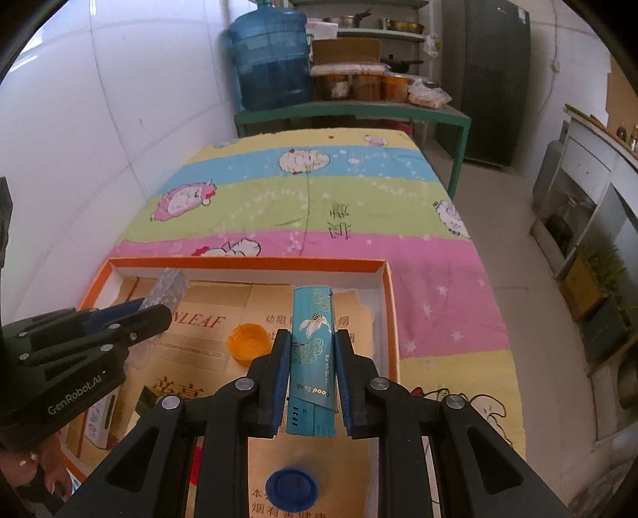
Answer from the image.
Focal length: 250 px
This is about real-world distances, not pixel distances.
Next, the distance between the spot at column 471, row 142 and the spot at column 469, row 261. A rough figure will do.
178 centimeters
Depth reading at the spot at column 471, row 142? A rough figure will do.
135 centimeters
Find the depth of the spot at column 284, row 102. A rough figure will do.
67 centimeters
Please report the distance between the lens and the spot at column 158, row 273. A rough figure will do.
22 centimeters
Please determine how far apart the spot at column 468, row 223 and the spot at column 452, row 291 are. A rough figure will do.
110 centimeters
